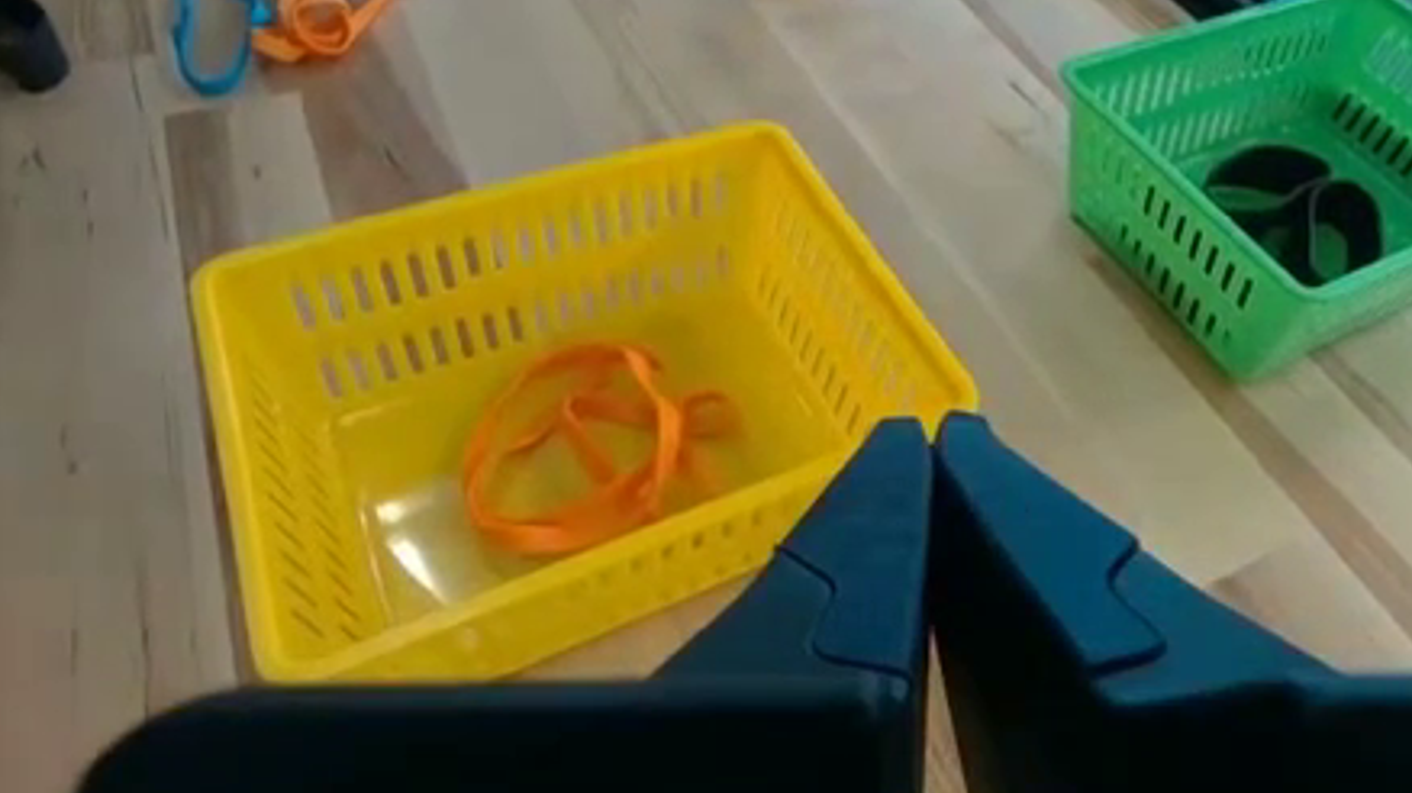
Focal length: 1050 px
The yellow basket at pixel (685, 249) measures 6 inches across.
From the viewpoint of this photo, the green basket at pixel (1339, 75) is 16 inches away.
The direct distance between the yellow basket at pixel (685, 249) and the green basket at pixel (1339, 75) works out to 10 inches.
